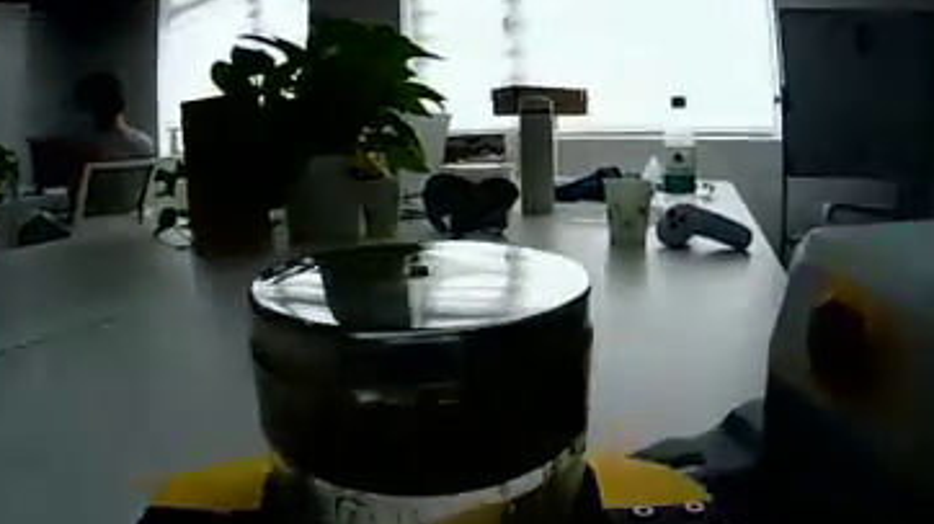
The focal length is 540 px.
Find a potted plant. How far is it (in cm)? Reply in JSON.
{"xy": [328, 101], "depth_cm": 82.5}
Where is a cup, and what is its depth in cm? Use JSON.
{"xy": [628, 192], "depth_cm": 68.8}
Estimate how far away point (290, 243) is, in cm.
79.9
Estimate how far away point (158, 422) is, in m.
0.260
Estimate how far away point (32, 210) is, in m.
2.106
